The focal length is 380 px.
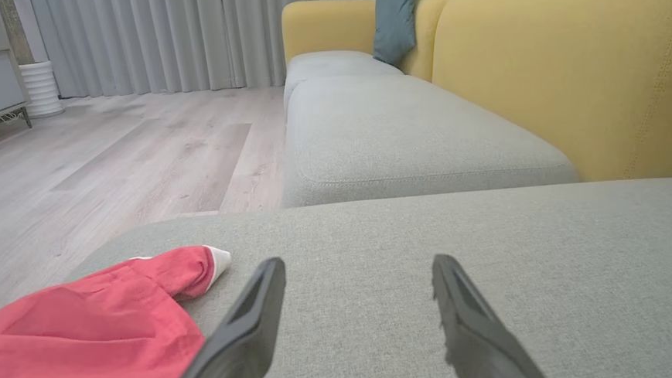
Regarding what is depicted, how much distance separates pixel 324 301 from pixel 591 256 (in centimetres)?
24.9

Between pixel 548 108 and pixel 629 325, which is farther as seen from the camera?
pixel 548 108

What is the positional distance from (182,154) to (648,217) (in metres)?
1.913

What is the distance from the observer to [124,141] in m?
2.195

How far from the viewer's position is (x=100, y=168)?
1.794m

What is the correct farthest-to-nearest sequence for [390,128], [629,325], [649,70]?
1. [390,128]
2. [649,70]
3. [629,325]

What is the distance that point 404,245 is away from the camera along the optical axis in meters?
0.370

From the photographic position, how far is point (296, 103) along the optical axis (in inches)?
50.30

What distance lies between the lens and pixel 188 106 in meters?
3.037

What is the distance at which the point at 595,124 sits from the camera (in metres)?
0.713

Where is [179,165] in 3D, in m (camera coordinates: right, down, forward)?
(-0.718, -0.106, 1.792)

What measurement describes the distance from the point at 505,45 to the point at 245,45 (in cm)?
300.8

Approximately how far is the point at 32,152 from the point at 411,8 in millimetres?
2081

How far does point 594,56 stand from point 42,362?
908mm

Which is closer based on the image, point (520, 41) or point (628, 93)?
point (628, 93)

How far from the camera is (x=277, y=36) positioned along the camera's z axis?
3.621m

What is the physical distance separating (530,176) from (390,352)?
1.835 ft

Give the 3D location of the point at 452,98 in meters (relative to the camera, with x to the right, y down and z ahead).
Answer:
(0.349, -0.268, 1.144)

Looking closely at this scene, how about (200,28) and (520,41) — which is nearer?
(520,41)

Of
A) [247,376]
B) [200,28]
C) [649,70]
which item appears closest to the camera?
[247,376]

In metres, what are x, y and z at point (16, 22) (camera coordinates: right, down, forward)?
(-2.222, -1.157, 2.785)

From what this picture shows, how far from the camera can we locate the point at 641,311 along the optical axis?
0.861ft

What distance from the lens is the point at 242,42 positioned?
3.608m
